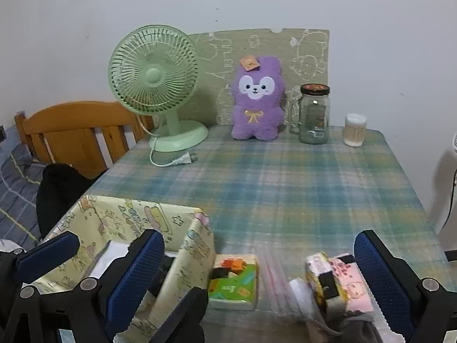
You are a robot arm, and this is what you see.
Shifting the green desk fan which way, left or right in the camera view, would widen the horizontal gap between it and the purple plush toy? left
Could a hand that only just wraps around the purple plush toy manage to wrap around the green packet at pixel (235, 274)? yes
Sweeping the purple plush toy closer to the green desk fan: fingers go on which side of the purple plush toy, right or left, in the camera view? right
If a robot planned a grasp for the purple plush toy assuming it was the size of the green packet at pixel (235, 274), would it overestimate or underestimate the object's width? underestimate
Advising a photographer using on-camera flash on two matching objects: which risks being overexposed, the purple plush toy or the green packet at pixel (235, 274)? the green packet
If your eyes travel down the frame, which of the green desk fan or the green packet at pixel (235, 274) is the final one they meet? the green packet
